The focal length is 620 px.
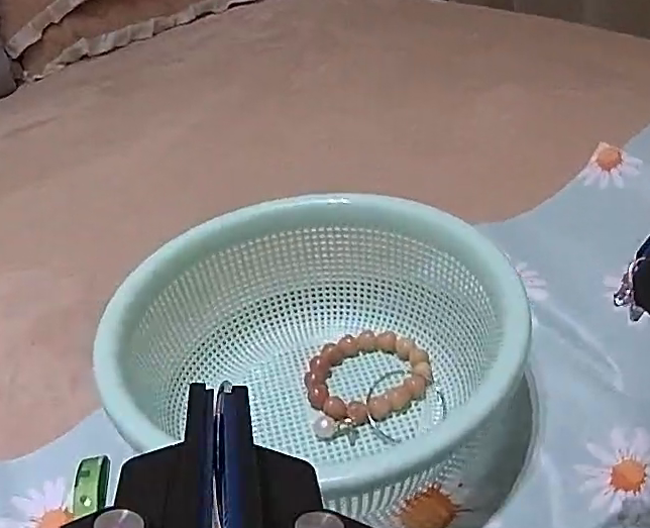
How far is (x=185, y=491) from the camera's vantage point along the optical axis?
8.8 centimetres

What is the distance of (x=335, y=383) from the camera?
0.356 m

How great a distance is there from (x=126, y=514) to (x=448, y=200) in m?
0.441

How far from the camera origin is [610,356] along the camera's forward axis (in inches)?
13.05

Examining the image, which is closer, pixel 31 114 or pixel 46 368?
pixel 46 368

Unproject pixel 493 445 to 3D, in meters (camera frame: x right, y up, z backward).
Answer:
(0.089, -0.092, -0.304)

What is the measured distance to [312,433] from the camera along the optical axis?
0.325 metres

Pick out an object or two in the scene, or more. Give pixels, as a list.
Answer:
- peach bead bracelet (366, 376)
- mint-green mesh basket (503, 300)

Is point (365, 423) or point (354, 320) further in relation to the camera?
point (354, 320)

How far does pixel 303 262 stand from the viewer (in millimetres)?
390

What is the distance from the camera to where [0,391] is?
378 millimetres

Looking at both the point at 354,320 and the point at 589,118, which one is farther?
the point at 589,118

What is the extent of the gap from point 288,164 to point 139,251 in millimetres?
173

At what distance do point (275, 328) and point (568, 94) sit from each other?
1.409 feet

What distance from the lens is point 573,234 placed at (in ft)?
1.381

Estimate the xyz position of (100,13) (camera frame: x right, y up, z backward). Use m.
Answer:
(-0.483, 0.560, -1.236)

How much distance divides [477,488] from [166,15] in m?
1.281

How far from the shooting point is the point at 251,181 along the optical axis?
1.901ft
